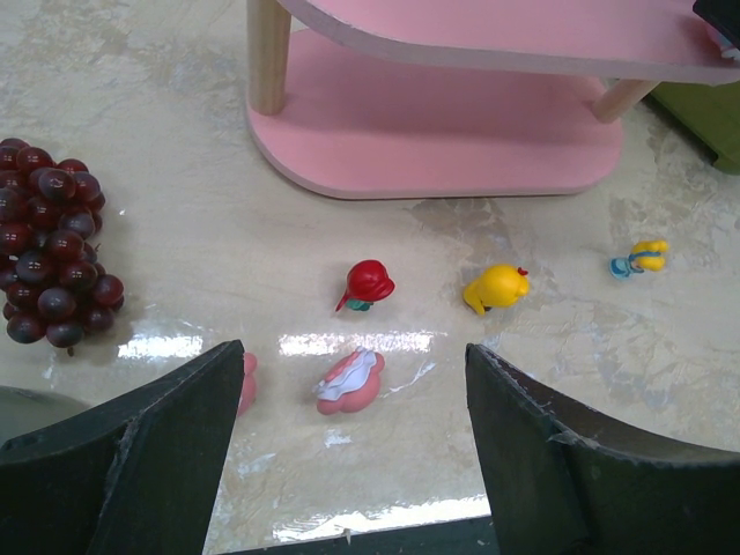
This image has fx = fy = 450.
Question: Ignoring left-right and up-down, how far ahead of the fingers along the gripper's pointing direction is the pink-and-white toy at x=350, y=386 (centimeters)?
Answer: 7.0cm

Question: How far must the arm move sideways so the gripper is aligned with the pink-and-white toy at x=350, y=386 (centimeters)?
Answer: left 0.9cm

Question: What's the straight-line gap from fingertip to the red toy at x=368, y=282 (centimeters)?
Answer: 19.6cm

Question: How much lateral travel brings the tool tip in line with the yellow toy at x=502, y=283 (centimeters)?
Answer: right 11.1cm

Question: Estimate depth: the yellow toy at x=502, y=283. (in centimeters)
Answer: 36.8cm

